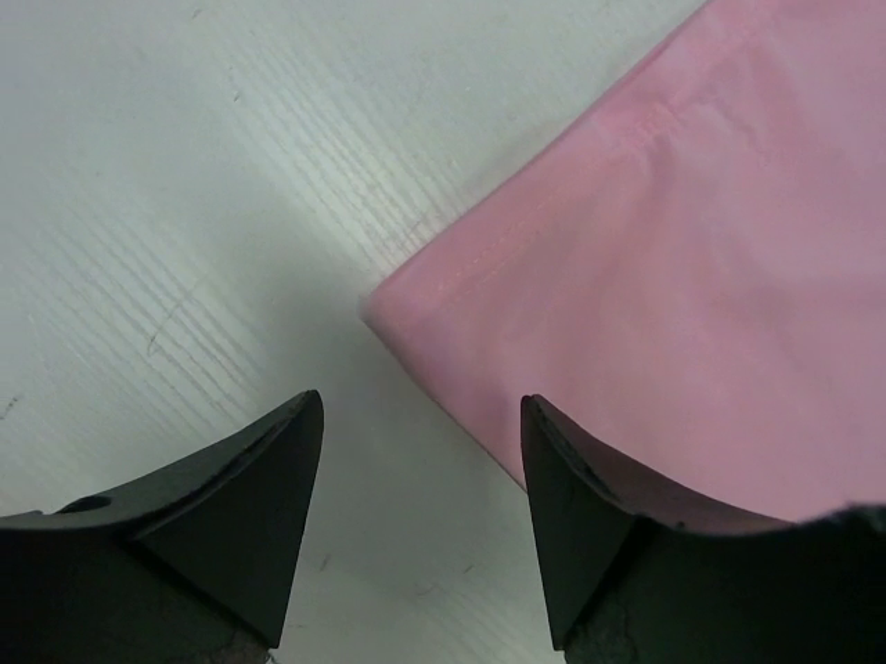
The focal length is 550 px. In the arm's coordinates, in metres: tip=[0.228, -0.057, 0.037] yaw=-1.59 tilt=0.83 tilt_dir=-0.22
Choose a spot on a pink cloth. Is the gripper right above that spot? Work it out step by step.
Pink cloth: at (674, 277)
Spot straight below the gripper: (410, 387)
Error right in the picture ≈ 0.089 m
Error up in the picture ≈ 0.035 m
Picture right, in the arm's axes = (cos(yaw), sin(yaw)) = (cos(-1.59), sin(-1.59)) = (-0.019, -1.000)
Picture up, in the arm's axes = (-sin(yaw), cos(yaw)) = (1.000, -0.019)
Move = error right × picture right + error up × picture up = 0.089 × (-0.019, -1.000) + 0.035 × (1.000, -0.019) = (0.033, -0.090) m
New position = tip + move = (0.228, -0.057) + (0.033, -0.090) = (0.261, -0.147) m
Length of the move = √(0.033² + (-0.090)²) = 0.096 m
Lined up (within 0.02 m)? 0.096 ≥ 0.02, so no
